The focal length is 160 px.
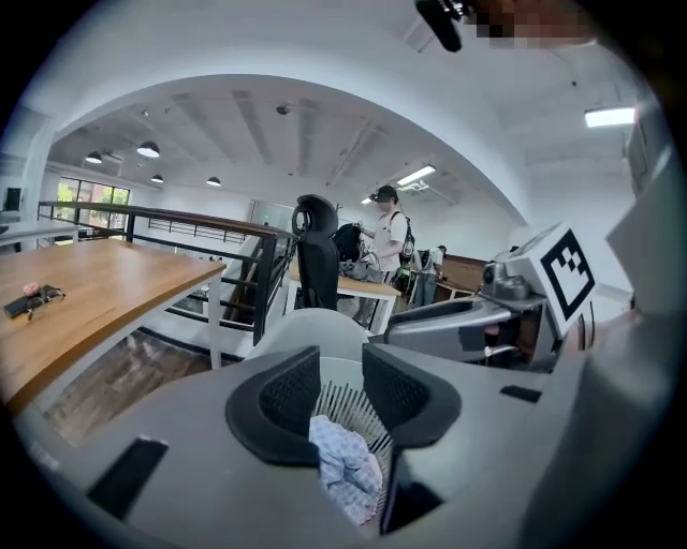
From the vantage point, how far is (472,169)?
1254 mm

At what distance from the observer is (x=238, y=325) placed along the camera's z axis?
1.083 metres

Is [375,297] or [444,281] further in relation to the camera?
[444,281]

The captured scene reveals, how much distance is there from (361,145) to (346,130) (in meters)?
0.477

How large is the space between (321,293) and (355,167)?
4.875 meters

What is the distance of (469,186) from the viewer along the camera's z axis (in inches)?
115.52

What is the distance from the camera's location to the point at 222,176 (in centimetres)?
424.7

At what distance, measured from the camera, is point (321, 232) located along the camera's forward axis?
571 millimetres

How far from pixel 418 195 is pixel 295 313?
17.258 feet

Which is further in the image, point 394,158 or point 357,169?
point 357,169

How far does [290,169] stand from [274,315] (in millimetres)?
5275

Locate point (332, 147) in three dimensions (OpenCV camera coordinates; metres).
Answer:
(-0.251, -3.157, 3.535)

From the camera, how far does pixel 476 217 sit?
2889 millimetres

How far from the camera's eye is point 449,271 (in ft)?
11.535

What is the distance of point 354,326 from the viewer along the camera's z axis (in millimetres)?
465

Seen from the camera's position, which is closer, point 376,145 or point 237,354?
point 237,354

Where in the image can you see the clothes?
(346, 469)

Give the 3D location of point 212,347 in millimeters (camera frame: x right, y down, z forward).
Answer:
(-803, 477, 786)
